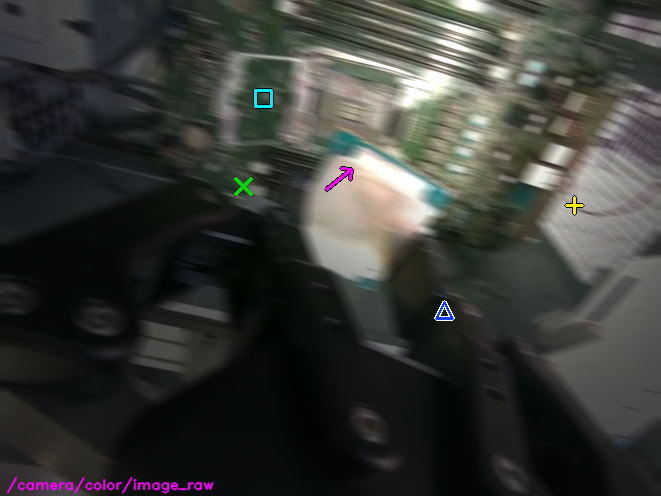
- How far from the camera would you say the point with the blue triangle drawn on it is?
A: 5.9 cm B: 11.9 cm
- B
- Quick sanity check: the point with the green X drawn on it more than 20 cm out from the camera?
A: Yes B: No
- A
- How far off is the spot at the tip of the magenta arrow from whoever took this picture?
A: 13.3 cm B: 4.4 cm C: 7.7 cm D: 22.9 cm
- A
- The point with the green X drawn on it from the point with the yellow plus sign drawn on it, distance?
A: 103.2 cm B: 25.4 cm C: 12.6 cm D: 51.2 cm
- B
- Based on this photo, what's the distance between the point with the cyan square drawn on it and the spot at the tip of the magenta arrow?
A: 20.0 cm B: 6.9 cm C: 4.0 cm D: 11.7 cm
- A
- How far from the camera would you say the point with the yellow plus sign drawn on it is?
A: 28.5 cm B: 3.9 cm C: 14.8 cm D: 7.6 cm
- A
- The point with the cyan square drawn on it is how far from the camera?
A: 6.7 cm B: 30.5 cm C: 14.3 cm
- B
